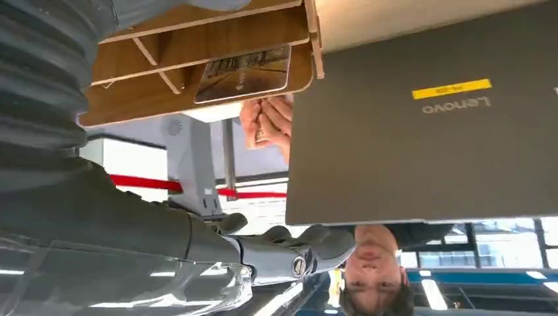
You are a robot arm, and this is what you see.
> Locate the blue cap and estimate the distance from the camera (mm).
not in the image
> Would you say the spot at pixel (206,56) sits under 100 millimeters away from the camera? Reply YES or NO.
NO
> How long would a straight line from the spot at pixel (220,18) to the card @ (244,73) be in mm?
about 31 millimeters
> Are the camera and the spot at pixel (248,29) more than 300 millimeters apart? Reply YES or NO.
NO
